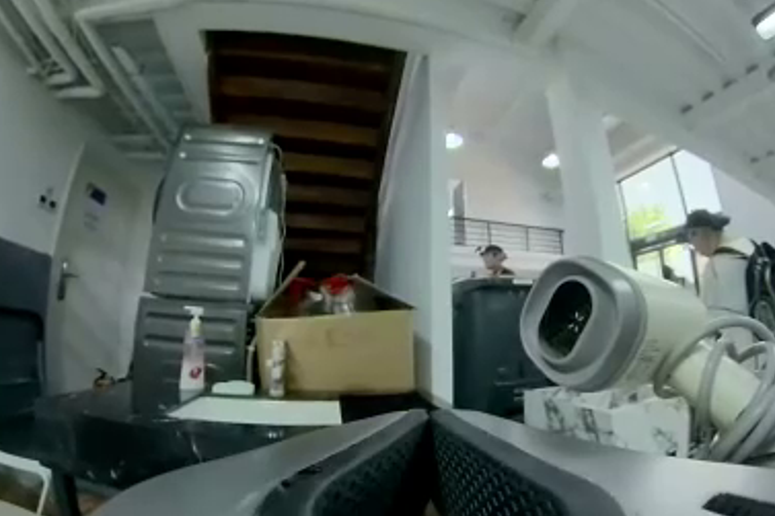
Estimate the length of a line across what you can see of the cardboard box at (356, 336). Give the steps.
Physical size ≈ 53.6 cm
Edge pixels: (258, 341), (412, 334)
Size in the image = √((412 − 258)² + (341 − 334)²) = 154 px
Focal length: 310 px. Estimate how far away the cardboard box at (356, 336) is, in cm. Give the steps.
Distance from the camera = focal length × physical size / size in the image = 310 × 53.6 / 154 = 107.9 cm
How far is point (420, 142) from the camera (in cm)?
173.5
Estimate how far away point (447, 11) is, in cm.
152.2
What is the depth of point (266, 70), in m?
1.765
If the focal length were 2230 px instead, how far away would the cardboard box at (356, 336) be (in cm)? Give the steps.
Distance from the camera = focal length × physical size / size in the image = 2230 × 53.6 / 154 = 776.2 cm
